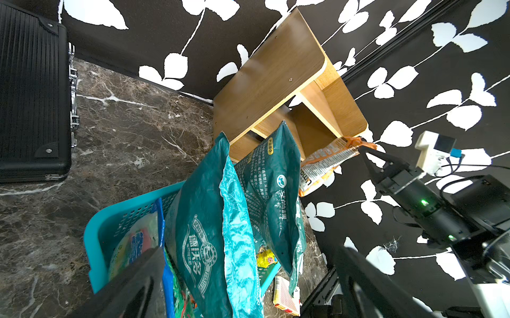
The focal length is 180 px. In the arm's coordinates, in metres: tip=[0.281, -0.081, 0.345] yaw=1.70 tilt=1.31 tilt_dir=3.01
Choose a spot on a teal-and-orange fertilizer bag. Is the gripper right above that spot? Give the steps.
Teal-and-orange fertilizer bag: at (209, 244)
Going straight down, the gripper lands at: (103, 301)
Offset right in the image ≈ 0.022 m
Offset up in the image ≈ 0.027 m
Image right, in the arm's axes = (cos(yaw), sin(yaw)) = (cos(1.70), sin(1.70)) = (-0.129, 0.992)
Image up, in the arm's axes = (-sin(yaw), cos(yaw)) = (-0.992, -0.129)
Move = offset right × image right + offset up × image up = 0.022 × (-0.129, 0.992) + 0.027 × (-0.992, -0.129) = (-0.030, 0.018) m
Goal = tip + move = (0.281, -0.081) + (-0.030, 0.018) = (0.251, -0.063) m
Length of the move = √((-0.030)² + 0.018²) = 0.035 m
Lined up (within 0.02 m)? 0.035 ≥ 0.02, so no
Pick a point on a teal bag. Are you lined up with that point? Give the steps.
Teal bag: at (268, 169)
Going straight down, the gripper lands at: (103, 301)
Offset right in the image ≈ 0.096 m
Offset up in the image ≈ 0.139 m
Image right, in the arm's axes = (cos(yaw), sin(yaw)) = (cos(1.70), sin(1.70)) = (-0.129, 0.992)
Image up, in the arm's axes = (-sin(yaw), cos(yaw)) = (-0.992, -0.129)
Move = offset right × image right + offset up × image up = 0.096 × (-0.129, 0.992) + 0.139 × (-0.992, -0.129) = (-0.150, 0.077) m
Goal = tip + move = (0.281, -0.081) + (-0.150, 0.077) = (0.131, -0.004) m
Length of the move = √((-0.150)² + 0.077²) = 0.169 m
Lined up (within 0.02 m)? 0.169 ≥ 0.02, so no
